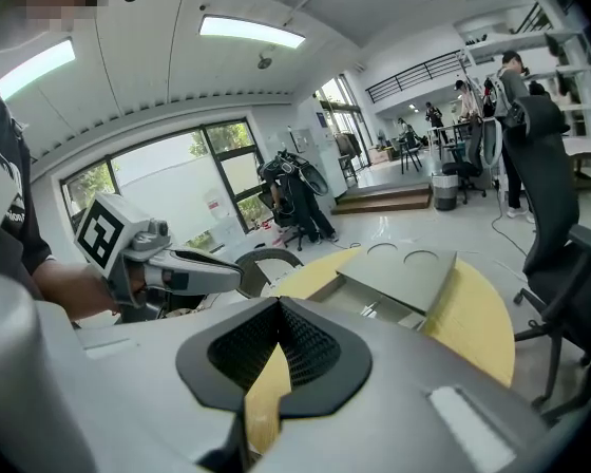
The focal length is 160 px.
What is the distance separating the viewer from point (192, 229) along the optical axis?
234.4 cm

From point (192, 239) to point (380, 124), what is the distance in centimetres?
840.7

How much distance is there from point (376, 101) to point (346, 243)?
7.526 meters

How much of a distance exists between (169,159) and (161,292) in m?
2.950

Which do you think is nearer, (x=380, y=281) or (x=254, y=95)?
(x=380, y=281)

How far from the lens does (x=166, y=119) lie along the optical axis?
62.75 inches

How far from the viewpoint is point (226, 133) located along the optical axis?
252.0 cm

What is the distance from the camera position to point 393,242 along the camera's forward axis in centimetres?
42.8

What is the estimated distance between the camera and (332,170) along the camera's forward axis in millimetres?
3228

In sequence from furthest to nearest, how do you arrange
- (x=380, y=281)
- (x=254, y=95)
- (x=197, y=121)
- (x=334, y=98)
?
1. (x=334, y=98)
2. (x=254, y=95)
3. (x=197, y=121)
4. (x=380, y=281)

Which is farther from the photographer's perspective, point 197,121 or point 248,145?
point 248,145

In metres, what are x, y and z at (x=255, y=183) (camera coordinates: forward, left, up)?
(3.050, 0.799, 1.081)

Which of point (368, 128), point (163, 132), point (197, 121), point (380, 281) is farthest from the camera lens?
point (368, 128)

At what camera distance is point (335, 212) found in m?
3.212

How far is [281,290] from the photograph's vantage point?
51.9 cm

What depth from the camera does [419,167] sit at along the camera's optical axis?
289.6 centimetres

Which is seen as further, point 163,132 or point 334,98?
point 334,98

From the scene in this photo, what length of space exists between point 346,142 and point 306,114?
1.360 m

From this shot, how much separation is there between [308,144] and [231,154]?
150.3cm

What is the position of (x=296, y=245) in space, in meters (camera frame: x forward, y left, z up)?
(2.532, -0.010, -0.143)

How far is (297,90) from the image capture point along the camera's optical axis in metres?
2.723

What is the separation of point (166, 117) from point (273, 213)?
7.601 ft

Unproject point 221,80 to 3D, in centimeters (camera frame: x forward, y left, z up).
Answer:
(161.1, 109.5, 236.0)
